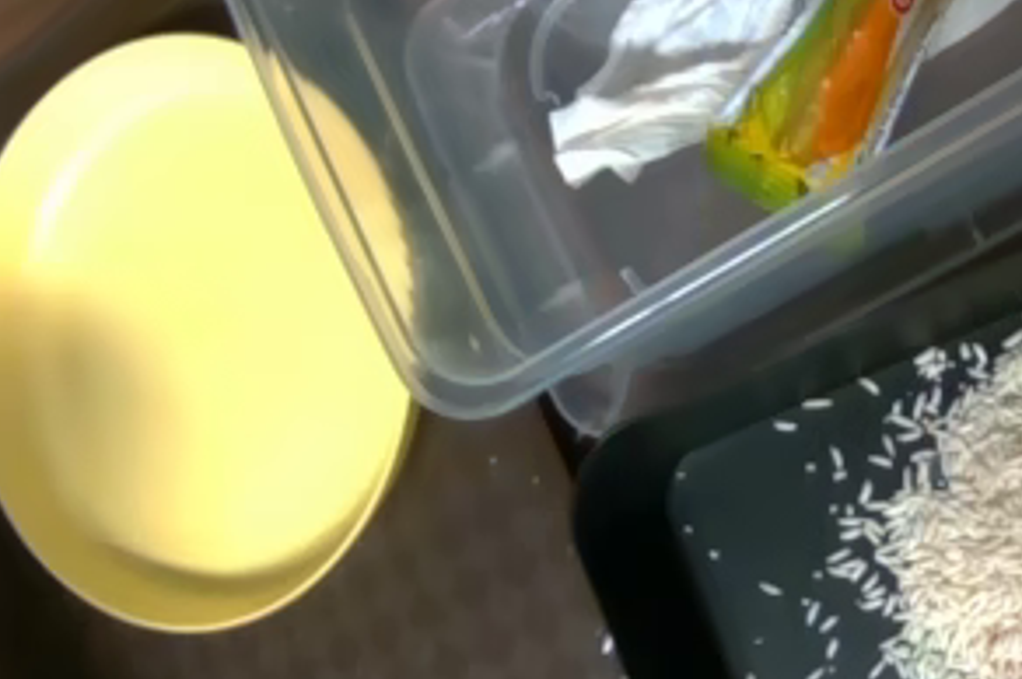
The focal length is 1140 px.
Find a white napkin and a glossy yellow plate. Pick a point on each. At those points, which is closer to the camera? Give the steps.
White napkin: at (705, 22), depth: about 28.4 cm
Glossy yellow plate: at (183, 393), depth: about 37.3 cm
Depths: 28.4 < 37.3
Answer: white napkin
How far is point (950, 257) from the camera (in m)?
0.278
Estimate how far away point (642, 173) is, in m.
0.299
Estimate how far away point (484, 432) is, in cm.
33.4
